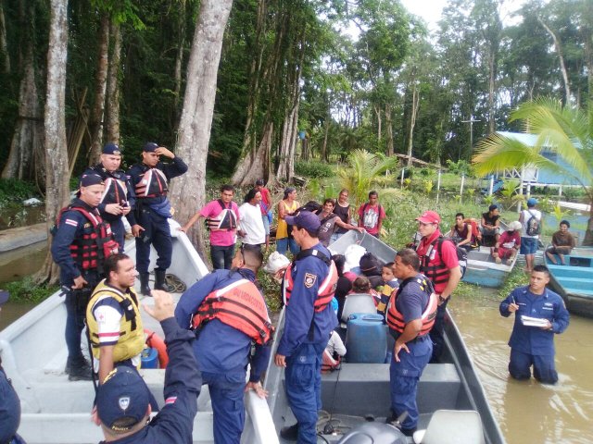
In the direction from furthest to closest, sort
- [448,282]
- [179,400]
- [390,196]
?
[390,196] → [448,282] → [179,400]

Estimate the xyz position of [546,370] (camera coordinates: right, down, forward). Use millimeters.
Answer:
(2725, 1623, 5023)

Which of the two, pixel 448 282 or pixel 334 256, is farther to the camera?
pixel 334 256

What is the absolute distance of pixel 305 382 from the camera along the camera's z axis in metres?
3.04

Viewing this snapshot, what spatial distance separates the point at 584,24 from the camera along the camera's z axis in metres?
26.8

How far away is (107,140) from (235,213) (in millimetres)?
8208

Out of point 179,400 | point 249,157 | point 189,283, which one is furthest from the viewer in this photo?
point 249,157

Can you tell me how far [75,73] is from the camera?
14.6 m

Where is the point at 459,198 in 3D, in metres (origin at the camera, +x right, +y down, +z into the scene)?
(7.03, -1.02, 19.91)

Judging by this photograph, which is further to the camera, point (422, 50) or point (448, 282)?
point (422, 50)

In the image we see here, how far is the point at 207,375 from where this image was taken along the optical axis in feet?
7.88

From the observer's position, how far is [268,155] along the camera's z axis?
17.6m

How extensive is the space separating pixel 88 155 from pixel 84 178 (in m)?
13.8

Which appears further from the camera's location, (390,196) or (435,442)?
(390,196)

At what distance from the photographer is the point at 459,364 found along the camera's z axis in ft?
13.0

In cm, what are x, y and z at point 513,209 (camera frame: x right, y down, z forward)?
(872, -50, 1847)

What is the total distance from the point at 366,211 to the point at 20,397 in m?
6.19

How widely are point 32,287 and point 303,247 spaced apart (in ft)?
18.8

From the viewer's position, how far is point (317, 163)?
3039 cm

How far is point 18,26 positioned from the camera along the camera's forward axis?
1457cm

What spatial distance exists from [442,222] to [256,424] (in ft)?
34.0

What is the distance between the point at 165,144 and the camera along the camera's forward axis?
1975 centimetres

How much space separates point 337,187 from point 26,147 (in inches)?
446
